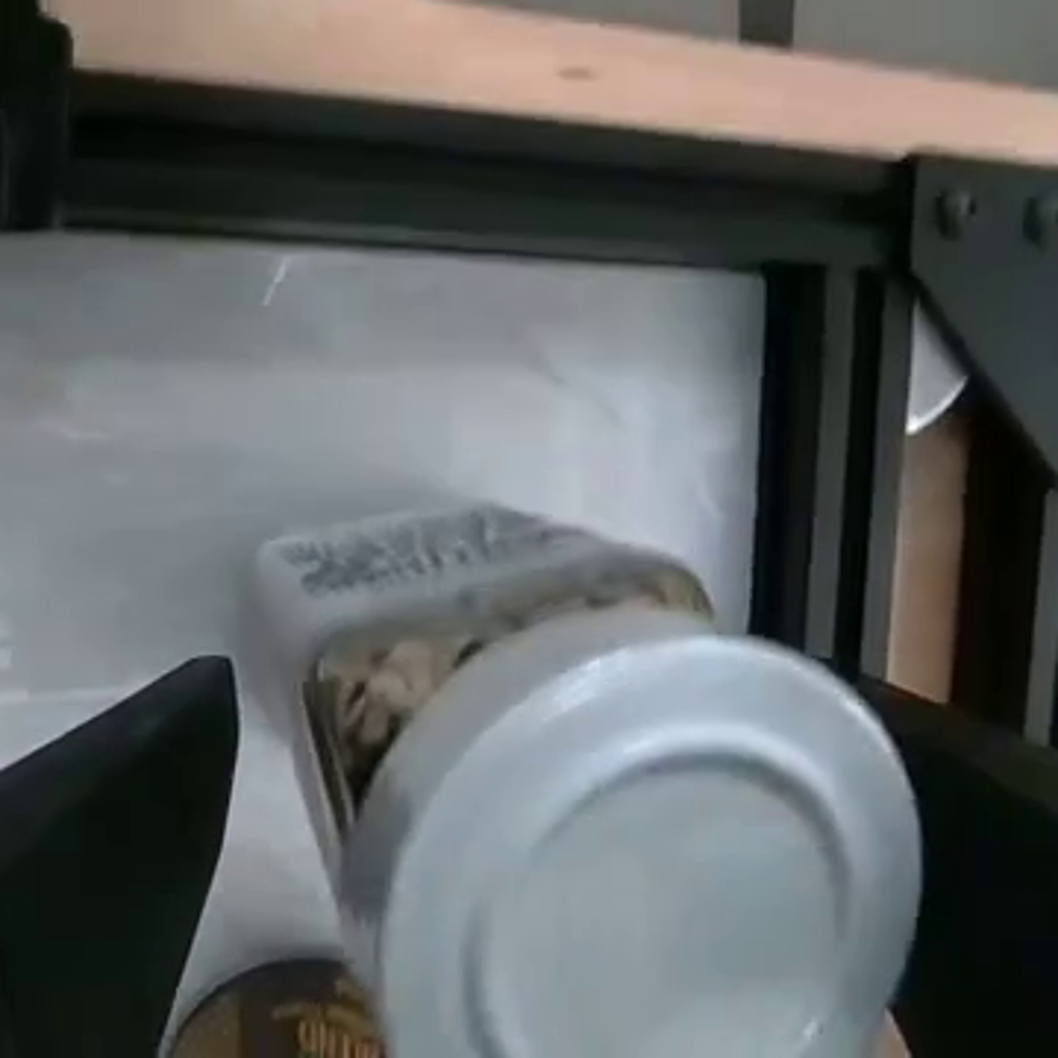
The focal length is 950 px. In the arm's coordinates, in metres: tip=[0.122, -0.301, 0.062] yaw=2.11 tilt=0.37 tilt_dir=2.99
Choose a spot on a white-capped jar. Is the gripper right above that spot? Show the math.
White-capped jar: at (565, 759)
Going straight down, the gripper lands at: (515, 693)
Error right in the image ≈ -0.004 m
Error up in the image ≈ 0.000 m
Image right, in the arm's axes = (cos(yaw), sin(yaw)) = (cos(2.11), sin(2.11)) = (-0.513, 0.858)
Image up, in the arm's axes = (-sin(yaw), cos(yaw)) = (-0.858, -0.513)
Move = error right × image right + error up × image up = -0.004 × (-0.513, 0.858) + 0.000 × (-0.858, -0.513) = (0.002, -0.003) m
New position = tip + move = (0.122, -0.301) + (0.002, -0.003) = (0.124, -0.304) m
Distance to move = √(0.002² + (-0.003)²) = 0.004 m
Lined up (within 0.02 m)? 0.004 < 0.02, so yes
